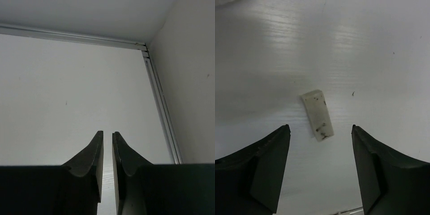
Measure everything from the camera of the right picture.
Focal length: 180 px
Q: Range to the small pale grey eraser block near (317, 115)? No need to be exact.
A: Roughly 0.18 m
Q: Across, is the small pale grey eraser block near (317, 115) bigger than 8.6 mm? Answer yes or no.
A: Yes
